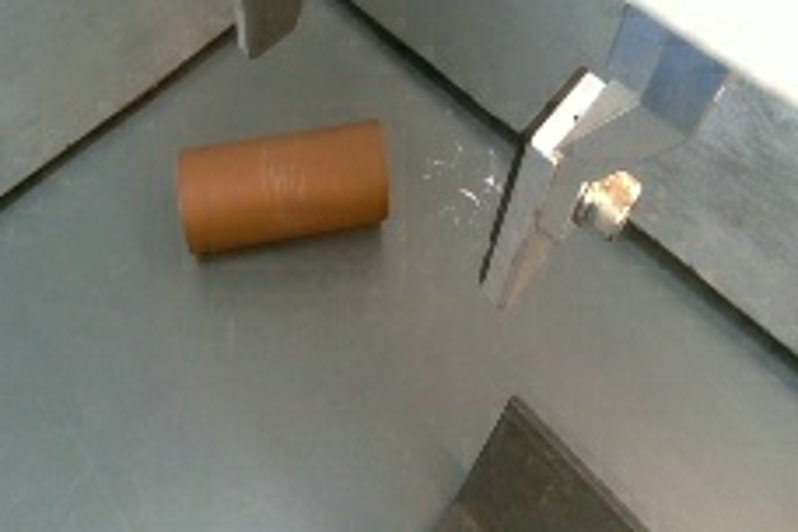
Input: The brown-orange cylinder peg at <281, 190> is how far from the camera?
Output: 26.1 cm
